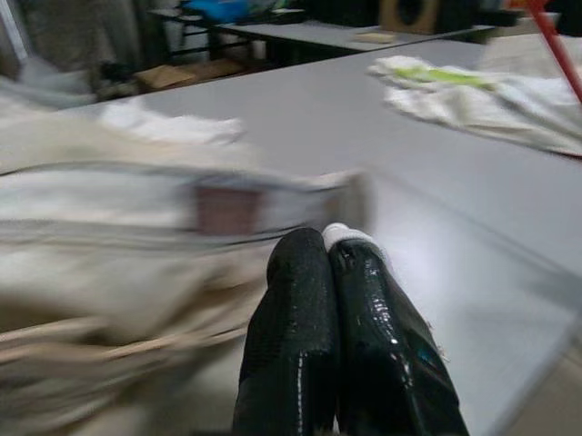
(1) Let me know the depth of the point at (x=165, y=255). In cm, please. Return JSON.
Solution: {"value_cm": 14.2}
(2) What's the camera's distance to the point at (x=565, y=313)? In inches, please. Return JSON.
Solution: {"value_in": 9.2}
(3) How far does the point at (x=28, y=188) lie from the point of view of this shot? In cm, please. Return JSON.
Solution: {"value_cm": 13.0}
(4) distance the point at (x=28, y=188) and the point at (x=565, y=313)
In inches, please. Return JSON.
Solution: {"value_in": 11.6}
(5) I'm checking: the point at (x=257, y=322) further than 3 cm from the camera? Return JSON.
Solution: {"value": true}
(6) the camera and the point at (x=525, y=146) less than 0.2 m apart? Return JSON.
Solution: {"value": false}
